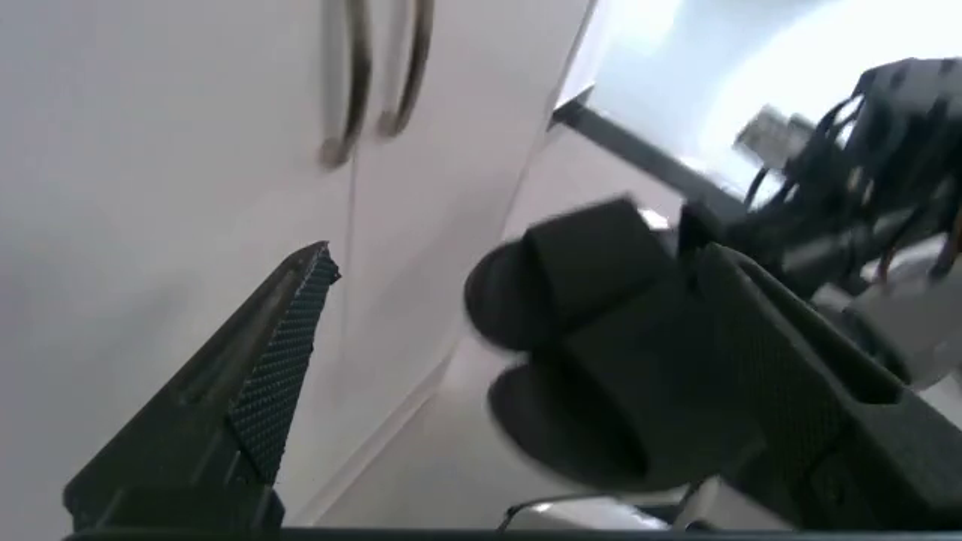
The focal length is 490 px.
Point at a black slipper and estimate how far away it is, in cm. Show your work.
Pixel: (589, 256)
Edges: (474, 323), (646, 224)
Size in pixels = sqrt((646 - 474)^2 + (323 - 224)^2) = 198 px
Physical size: about 12.8 cm
Depth = focal length * physical size / size in pixels = 490 * 12.8 / 198 = 31.7 cm
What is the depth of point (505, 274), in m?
0.336
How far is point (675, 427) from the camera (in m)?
0.266
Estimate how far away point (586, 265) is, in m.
0.310
